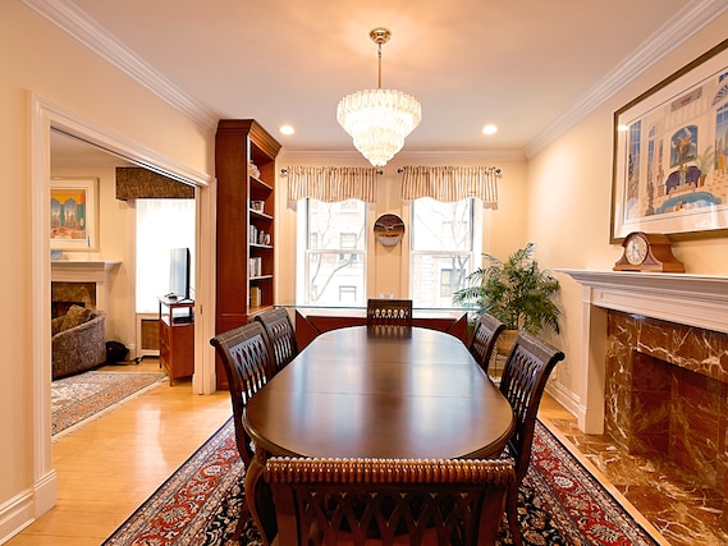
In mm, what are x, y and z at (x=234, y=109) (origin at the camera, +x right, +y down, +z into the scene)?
(-1156, -1472, 3621)

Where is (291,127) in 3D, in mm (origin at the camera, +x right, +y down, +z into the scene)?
(-733, -1478, 4062)

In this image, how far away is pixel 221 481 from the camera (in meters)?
2.40

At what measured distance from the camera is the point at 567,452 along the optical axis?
2692 mm

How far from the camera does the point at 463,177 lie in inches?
183

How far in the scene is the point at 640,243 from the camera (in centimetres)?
237

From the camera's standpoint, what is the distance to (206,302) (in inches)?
155

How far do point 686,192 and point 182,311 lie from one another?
470cm

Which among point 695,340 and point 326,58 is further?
point 326,58

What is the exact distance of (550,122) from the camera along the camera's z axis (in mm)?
3735

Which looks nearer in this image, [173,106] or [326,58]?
[326,58]

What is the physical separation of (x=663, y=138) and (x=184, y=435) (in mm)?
3834

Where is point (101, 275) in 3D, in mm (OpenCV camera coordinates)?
(-3353, 33, 5230)

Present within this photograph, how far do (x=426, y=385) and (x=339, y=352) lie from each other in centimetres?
76

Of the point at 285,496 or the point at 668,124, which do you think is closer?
the point at 285,496

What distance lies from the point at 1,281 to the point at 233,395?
1227 millimetres

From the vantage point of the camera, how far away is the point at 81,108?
2.34 meters

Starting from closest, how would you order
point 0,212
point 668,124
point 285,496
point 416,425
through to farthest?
point 285,496 → point 416,425 → point 0,212 → point 668,124

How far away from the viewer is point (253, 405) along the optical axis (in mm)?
1545

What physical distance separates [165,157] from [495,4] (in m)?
2.52

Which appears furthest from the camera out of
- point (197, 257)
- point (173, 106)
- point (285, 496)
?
point (197, 257)

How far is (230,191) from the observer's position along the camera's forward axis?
3967mm

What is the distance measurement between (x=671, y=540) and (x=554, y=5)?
2.71 metres
